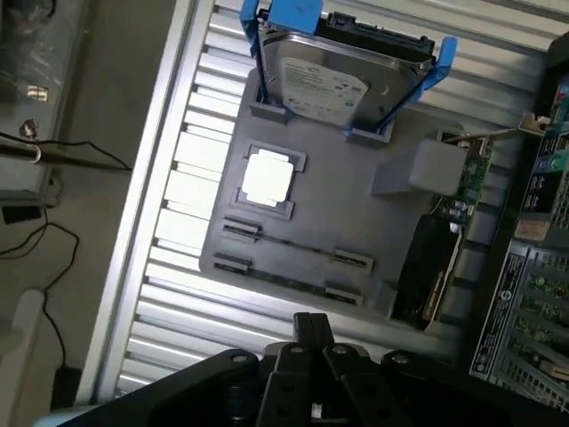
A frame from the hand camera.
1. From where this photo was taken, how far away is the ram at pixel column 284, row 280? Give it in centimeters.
~34.2 centimeters
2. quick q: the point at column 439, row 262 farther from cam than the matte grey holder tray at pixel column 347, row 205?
no
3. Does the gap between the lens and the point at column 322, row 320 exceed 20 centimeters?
no
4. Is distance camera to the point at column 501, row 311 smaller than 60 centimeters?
yes
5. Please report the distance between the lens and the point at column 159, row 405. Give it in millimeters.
~78 millimeters
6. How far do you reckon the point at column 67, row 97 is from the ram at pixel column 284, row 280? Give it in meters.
~1.192 meters
